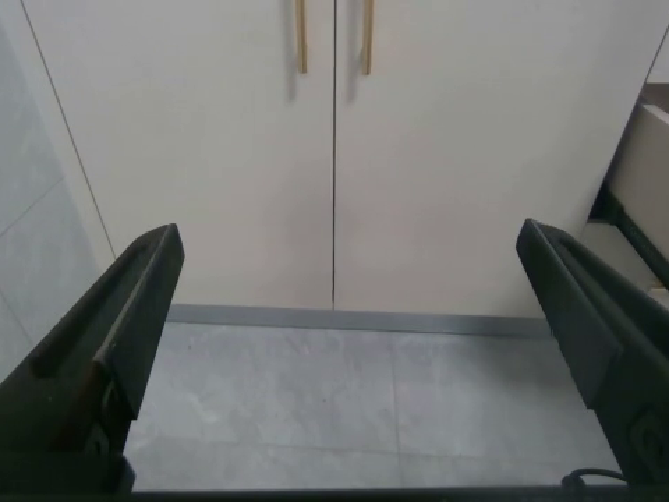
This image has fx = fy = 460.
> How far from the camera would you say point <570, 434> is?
About 838 millimetres from the camera.
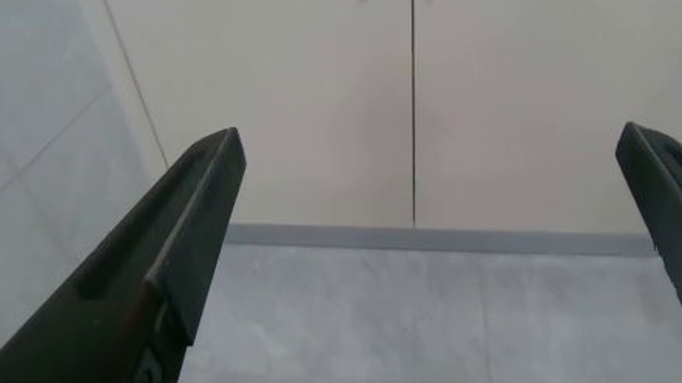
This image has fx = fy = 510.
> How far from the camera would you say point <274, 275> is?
About 998 millimetres from the camera.
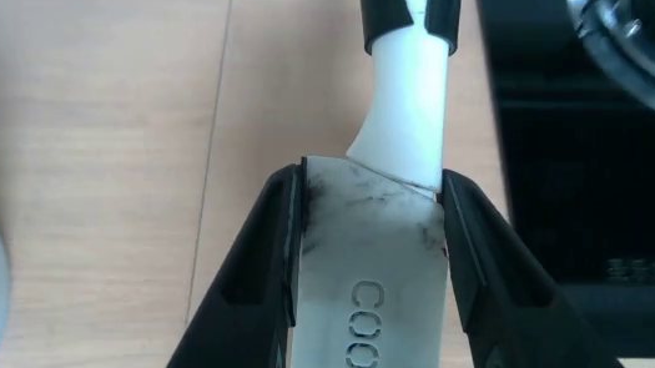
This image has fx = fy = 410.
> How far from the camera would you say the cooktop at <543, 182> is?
About 278 millimetres from the camera.
